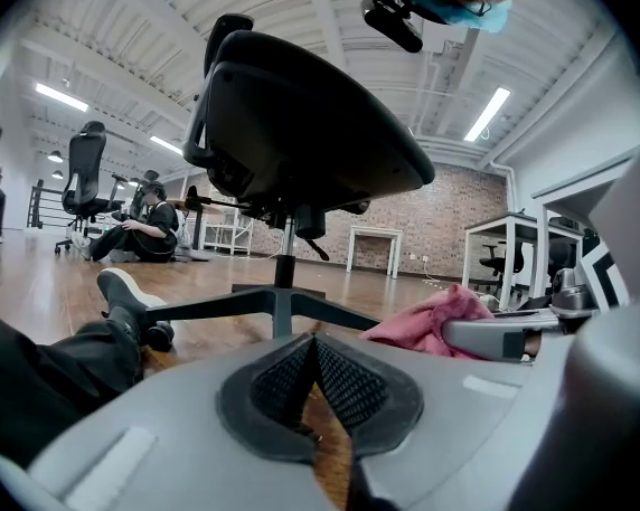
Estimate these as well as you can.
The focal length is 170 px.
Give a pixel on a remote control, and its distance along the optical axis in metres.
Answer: I can't tell, because I don't see any remote control.
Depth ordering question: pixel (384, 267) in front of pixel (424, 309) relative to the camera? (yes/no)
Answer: No.
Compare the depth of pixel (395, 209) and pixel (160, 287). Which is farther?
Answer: It would be pixel (395, 209).
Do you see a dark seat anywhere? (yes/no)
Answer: Yes.
